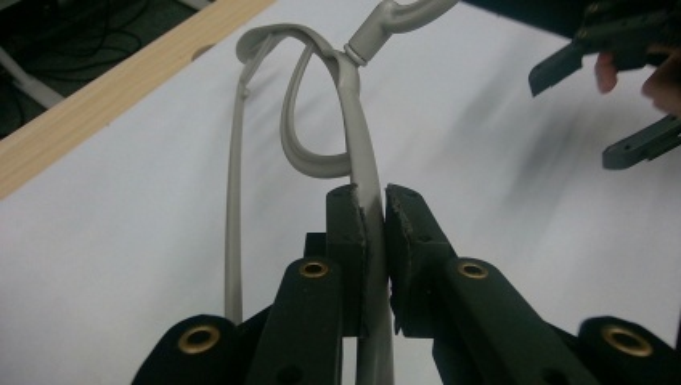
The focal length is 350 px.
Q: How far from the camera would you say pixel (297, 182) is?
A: 316 mm
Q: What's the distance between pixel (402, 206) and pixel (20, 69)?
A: 1772 mm
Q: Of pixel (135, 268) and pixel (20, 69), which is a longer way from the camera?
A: Pixel (20, 69)
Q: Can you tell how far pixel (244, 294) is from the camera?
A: 265 mm
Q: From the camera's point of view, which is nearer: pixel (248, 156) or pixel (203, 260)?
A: Pixel (203, 260)
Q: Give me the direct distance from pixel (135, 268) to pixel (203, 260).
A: 53 mm
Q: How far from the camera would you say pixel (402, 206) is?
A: 92 mm
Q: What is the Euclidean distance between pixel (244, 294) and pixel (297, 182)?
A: 107 mm
